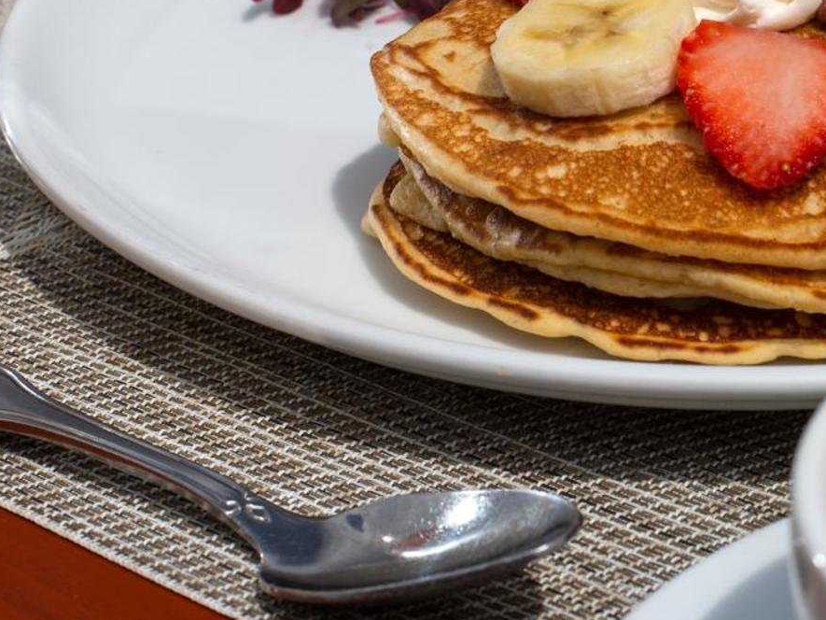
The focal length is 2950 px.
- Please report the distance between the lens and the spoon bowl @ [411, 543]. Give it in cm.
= 41.7
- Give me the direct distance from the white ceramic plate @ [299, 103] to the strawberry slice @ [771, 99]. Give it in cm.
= 11.2
